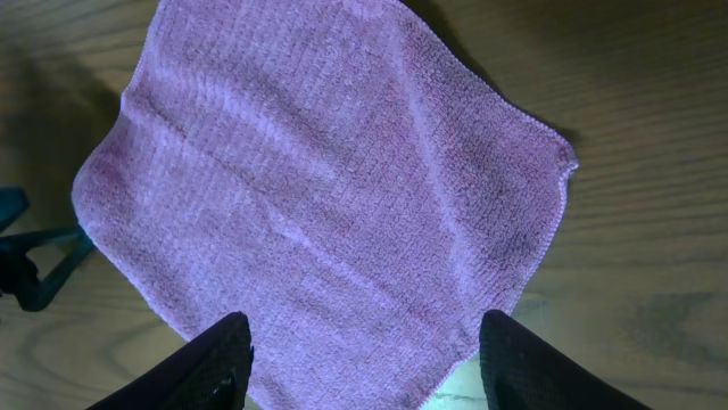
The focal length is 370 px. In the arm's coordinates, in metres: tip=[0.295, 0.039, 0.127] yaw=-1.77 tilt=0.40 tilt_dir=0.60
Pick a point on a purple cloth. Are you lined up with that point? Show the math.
Purple cloth: pixel (320, 189)
Spot straight below the gripper: (428, 227)
Error right in the picture: about -0.071 m
Error up in the picture: about 0.021 m
Picture right, in the arm's axes = (cos(yaw), sin(yaw)) = (cos(-1.77), sin(-1.77)) = (-0.198, -0.980)
Picture up, in the arm's axes = (-sin(yaw), cos(yaw)) = (0.980, -0.198)
Move = error right * picture right + error up * picture up = -0.071 * (-0.198, -0.980) + 0.021 * (0.980, -0.198) = (0.035, 0.065) m
Target = tip + move = (0.295, 0.039) + (0.035, 0.065) = (0.330, 0.104) m
Distance to move = sqrt(0.035^2 + 0.065^2) = 0.074 m
Lined up (within 0.02 m)? 0.074 >= 0.02, so no
